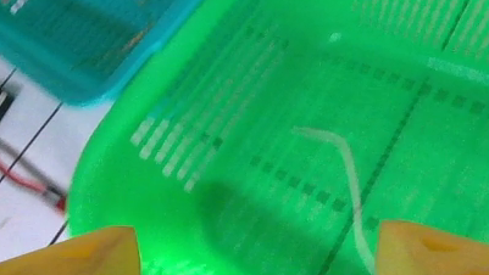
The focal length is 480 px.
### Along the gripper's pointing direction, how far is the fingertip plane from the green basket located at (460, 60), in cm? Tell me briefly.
Roughly 22.6 cm ahead of the tips.

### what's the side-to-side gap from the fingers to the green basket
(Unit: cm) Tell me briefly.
I'd say 14.3 cm right.

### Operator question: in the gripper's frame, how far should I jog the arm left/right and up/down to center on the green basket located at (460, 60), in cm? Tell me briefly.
Move 14.3 cm right and 6.5 cm down.

